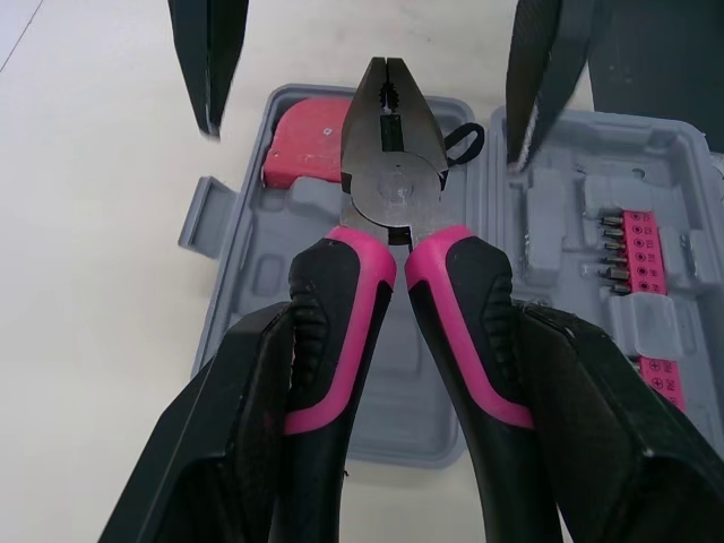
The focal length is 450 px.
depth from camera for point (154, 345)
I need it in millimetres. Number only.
217
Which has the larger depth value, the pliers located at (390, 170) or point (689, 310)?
point (689, 310)
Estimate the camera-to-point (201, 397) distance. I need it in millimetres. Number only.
62
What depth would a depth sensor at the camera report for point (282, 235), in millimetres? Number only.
229
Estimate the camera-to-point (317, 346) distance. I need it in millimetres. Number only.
84
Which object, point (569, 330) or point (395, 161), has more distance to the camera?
point (395, 161)
